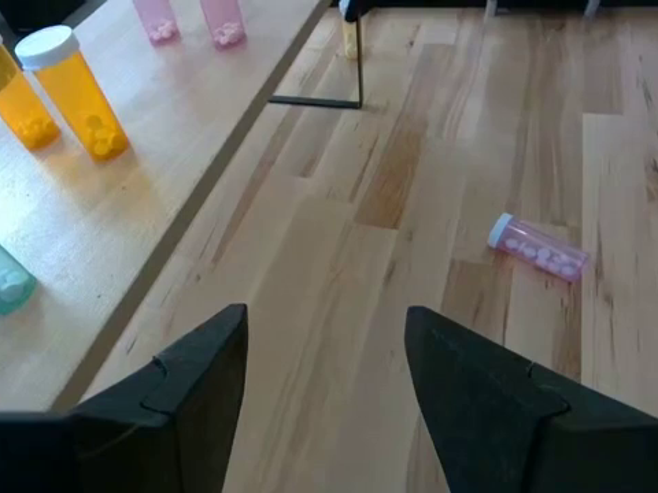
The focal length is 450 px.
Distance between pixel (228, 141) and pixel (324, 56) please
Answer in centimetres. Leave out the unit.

36.6

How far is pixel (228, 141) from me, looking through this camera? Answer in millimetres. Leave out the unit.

229

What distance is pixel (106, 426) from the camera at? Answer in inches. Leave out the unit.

1.4

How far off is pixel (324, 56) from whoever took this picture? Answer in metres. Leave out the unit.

0.545

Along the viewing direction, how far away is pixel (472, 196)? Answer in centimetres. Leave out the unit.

38.0

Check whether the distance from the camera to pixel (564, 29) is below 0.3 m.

no

